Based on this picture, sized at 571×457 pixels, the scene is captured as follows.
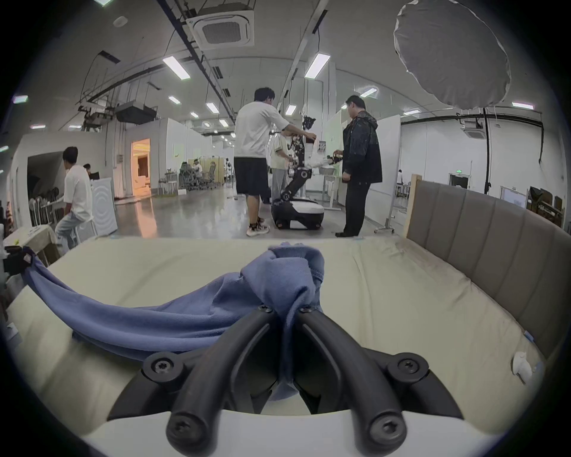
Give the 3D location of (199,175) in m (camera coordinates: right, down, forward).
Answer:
(-3.381, -2.087, 5.933)

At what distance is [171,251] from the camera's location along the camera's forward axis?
0.571 m

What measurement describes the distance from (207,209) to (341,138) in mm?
3097

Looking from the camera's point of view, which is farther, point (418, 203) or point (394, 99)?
point (394, 99)

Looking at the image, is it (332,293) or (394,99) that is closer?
(332,293)

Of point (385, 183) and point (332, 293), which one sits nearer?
point (332, 293)

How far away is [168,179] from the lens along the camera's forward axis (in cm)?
539.9

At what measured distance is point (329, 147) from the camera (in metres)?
3.663

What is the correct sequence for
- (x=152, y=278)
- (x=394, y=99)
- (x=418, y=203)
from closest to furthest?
(x=152, y=278) < (x=418, y=203) < (x=394, y=99)

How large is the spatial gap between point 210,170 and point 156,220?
13.960 feet

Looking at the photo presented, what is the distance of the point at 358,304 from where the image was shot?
37.1cm

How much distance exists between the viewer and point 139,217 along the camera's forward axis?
8.497 feet

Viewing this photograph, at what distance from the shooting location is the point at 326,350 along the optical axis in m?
0.062

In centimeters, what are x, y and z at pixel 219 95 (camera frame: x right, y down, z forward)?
(-254.5, -511.9, 487.8)

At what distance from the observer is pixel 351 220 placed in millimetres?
1678

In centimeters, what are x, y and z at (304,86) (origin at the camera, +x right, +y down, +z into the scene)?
(70.6, -528.9, 482.7)

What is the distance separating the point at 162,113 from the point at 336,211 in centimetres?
811.4

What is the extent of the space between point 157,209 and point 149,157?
4.281 meters

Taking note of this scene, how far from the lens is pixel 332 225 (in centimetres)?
256.9

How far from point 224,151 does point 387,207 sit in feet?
22.587

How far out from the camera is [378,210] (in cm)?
249.6

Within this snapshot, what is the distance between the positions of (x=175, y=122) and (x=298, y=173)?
22.236 feet

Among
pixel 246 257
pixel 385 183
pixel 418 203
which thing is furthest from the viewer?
pixel 385 183
